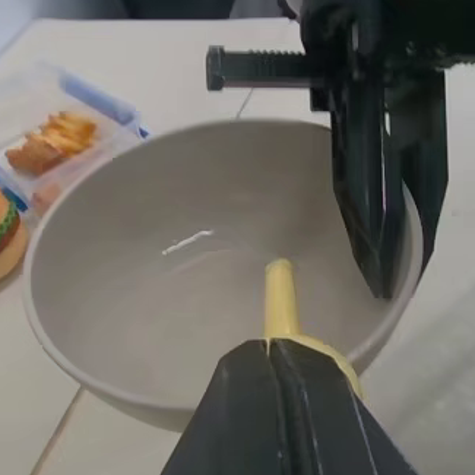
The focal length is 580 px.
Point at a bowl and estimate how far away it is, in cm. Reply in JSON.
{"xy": [146, 262], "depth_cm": 22.9}
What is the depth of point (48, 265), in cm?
19.8
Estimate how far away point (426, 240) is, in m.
0.194
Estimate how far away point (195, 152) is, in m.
0.222
